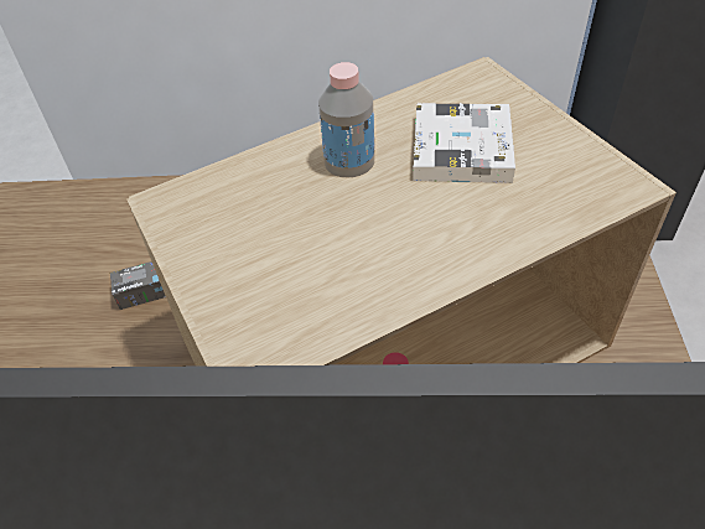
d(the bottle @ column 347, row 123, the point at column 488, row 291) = 40.4 centimeters
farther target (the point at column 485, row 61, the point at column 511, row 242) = The point at column 485, row 61
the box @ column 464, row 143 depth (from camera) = 76.3 centimeters
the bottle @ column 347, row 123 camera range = 71.0 centimeters
